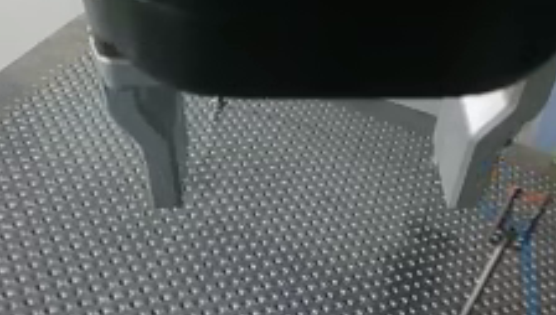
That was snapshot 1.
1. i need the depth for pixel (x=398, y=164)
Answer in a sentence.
The camera is separated from pixel (x=398, y=164) by 946 millimetres.
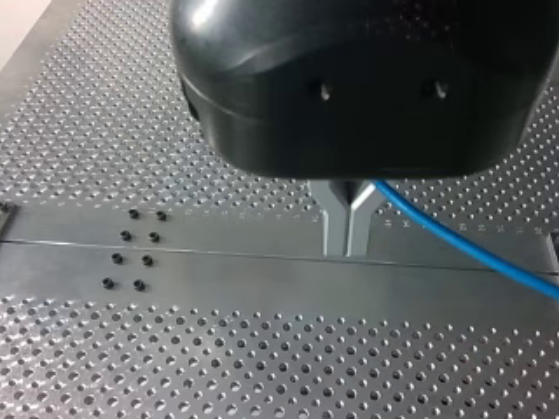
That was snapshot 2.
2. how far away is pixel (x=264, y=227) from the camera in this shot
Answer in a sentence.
In this image, the depth of pixel (x=264, y=227) is roughly 570 millimetres.
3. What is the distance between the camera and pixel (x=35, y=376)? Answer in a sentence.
The camera is separated from pixel (x=35, y=376) by 467 millimetres.
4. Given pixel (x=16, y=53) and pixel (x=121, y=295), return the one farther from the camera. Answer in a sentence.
Between pixel (x=16, y=53) and pixel (x=121, y=295), the one lying at greater depth is pixel (x=16, y=53).
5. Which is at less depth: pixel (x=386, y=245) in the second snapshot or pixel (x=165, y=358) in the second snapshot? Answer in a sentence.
Comparing pixel (x=386, y=245) in the second snapshot and pixel (x=165, y=358) in the second snapshot, the smaller distance from the camera belongs to pixel (x=165, y=358) in the second snapshot.
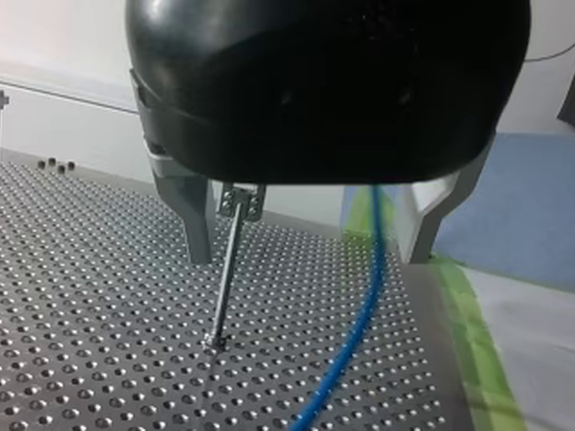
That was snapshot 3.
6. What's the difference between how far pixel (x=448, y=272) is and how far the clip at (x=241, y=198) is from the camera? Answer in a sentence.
Relative to the camera, pixel (x=448, y=272) is deeper than the clip at (x=241, y=198) by 328 millimetres.
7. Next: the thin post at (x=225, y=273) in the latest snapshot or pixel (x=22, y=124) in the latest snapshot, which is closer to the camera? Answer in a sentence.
Between pixel (x=22, y=124) in the latest snapshot and the thin post at (x=225, y=273) in the latest snapshot, the nearer to the camera turns out to be the thin post at (x=225, y=273) in the latest snapshot.
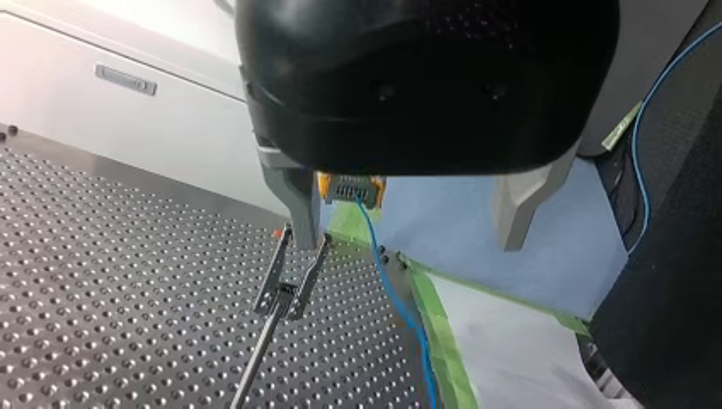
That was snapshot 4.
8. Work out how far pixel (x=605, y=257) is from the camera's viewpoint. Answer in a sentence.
Pixel (x=605, y=257) is at a depth of 1037 millimetres.
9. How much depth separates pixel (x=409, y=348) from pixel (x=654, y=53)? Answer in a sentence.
Relative to the camera, pixel (x=654, y=53) is deeper than pixel (x=409, y=348) by 559 millimetres.
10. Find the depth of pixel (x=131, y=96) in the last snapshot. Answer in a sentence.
Pixel (x=131, y=96) in the last snapshot sits 1075 millimetres from the camera.
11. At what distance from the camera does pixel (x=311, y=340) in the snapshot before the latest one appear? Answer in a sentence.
The distance from the camera to pixel (x=311, y=340) in the snapshot before the latest one is 455 millimetres.
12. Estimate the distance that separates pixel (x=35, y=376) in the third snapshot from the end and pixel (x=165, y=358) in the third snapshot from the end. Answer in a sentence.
Pixel (x=35, y=376) in the third snapshot from the end and pixel (x=165, y=358) in the third snapshot from the end are 110 millimetres apart.
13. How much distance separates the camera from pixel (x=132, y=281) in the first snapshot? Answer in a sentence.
Judging by eye, pixel (x=132, y=281) in the first snapshot is 683 millimetres from the camera.
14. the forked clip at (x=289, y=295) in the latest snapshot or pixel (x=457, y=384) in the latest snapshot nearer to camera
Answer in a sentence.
Checking the forked clip at (x=289, y=295) in the latest snapshot against pixel (x=457, y=384) in the latest snapshot, the one with less depth is the forked clip at (x=289, y=295) in the latest snapshot.
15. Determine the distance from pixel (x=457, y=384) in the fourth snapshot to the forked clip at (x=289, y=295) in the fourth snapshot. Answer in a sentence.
Pixel (x=457, y=384) in the fourth snapshot and the forked clip at (x=289, y=295) in the fourth snapshot sit about 284 millimetres from each other.
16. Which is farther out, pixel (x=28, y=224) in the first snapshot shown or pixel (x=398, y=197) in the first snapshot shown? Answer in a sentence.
Checking pixel (x=28, y=224) in the first snapshot shown against pixel (x=398, y=197) in the first snapshot shown, the farther from the camera turns out to be pixel (x=398, y=197) in the first snapshot shown.
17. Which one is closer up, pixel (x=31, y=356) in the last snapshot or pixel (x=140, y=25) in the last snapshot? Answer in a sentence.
Between pixel (x=31, y=356) in the last snapshot and pixel (x=140, y=25) in the last snapshot, the one closer to the camera is pixel (x=31, y=356) in the last snapshot.
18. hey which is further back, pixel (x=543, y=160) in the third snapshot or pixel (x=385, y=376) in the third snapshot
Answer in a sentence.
Of pixel (x=543, y=160) in the third snapshot and pixel (x=385, y=376) in the third snapshot, the one sitting further away is pixel (x=543, y=160) in the third snapshot.
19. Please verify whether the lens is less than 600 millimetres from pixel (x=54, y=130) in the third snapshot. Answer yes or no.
No
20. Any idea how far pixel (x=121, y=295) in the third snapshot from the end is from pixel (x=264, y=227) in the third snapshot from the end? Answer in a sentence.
The real-world distance between pixel (x=121, y=295) in the third snapshot from the end and pixel (x=264, y=227) in the third snapshot from the end is approximately 159 millimetres.
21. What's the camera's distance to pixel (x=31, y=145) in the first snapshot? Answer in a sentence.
From where the picture was taken, pixel (x=31, y=145) in the first snapshot is about 811 millimetres away.
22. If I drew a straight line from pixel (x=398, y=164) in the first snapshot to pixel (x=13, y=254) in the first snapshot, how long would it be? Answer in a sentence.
The distance of pixel (x=398, y=164) in the first snapshot from pixel (x=13, y=254) in the first snapshot is about 480 millimetres.
